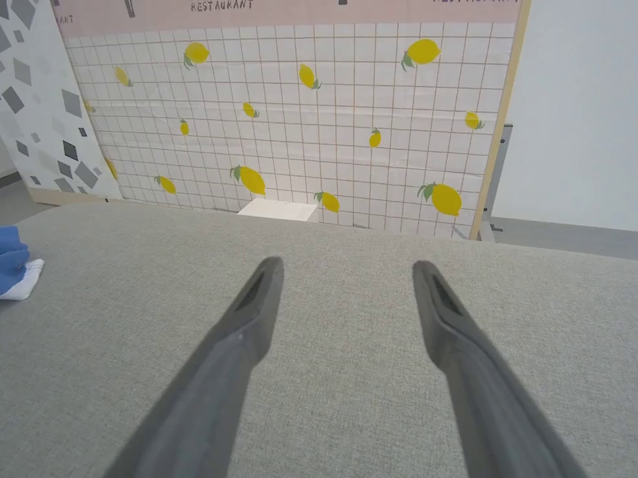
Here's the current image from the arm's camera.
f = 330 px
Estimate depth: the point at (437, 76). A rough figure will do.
about 29 in
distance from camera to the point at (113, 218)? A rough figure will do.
about 20 in
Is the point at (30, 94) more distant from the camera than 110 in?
no
